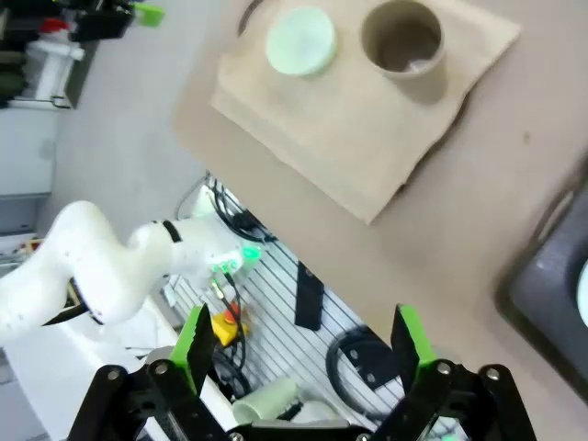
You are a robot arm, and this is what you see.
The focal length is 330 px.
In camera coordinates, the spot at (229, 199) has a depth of 755 millimetres.
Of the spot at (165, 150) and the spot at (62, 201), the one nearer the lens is the spot at (165, 150).
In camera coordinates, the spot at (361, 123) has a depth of 460 millimetres.
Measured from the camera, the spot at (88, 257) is 481 millimetres away.
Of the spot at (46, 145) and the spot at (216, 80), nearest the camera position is the spot at (216, 80).
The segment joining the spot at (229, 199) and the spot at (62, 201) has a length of 3368 millimetres.
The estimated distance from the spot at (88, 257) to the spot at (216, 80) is 411 millimetres.
